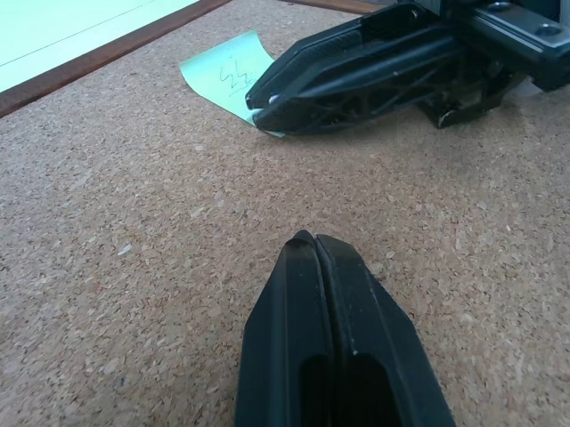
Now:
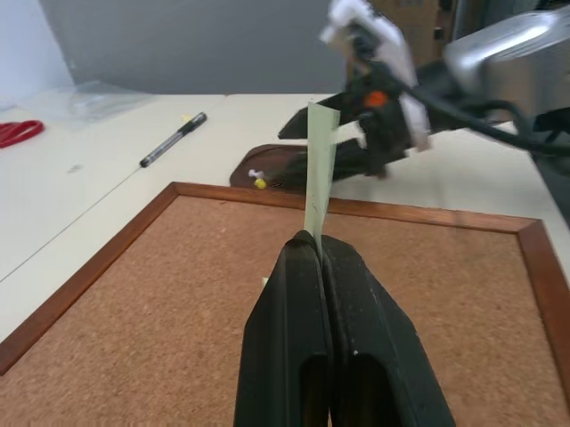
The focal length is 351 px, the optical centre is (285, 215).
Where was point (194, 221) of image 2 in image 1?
[258, 13]
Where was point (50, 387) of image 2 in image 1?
[101, 101]
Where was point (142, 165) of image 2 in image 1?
out of view
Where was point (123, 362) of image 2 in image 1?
[174, 95]
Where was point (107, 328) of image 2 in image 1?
[160, 72]
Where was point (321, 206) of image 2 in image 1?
moved
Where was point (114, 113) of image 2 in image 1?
out of view
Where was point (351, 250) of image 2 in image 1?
on the gripper
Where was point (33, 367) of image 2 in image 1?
[86, 88]
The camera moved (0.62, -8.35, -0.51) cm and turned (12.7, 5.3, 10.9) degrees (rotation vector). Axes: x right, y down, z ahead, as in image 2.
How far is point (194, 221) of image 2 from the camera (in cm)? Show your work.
Same point in image 1: (258, 13)
Lens distortion: small
With the camera's turn undone = (258, 13) rotated by (-12.7, -5.3, -10.9) degrees = (201, 114)
Parallax in y = 114 - 221 = -107 px
Pixels from centre = 114 - 215 = -101 px
Depth = (focal length × move down - pixels from centre × move ahead) / parallax = (351 × (-8.35) - (-101) × (-0.51)) / (-107) = (-2930.85 - 51.51) / (-107) = -2982.36 / (-107) = 27.9 cm
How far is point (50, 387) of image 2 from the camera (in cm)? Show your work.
Same point in image 1: (101, 101)
Lens distortion: small
With the camera's turn undone = (101, 101) rotated by (-12.7, -5.3, -10.9) degrees = (53, 218)
Parallax in y = 218 - 387 = -169 px
Pixels from centre = 218 - 215 = 3 px
Depth = (focal length × move down - pixels from centre × move ahead) / parallax = (351 × (-8.35) - 3 × (-0.51)) / (-169) = (-2930.85 - (-1.53)) / (-169) = -2929.32 / (-169) = 17.3 cm
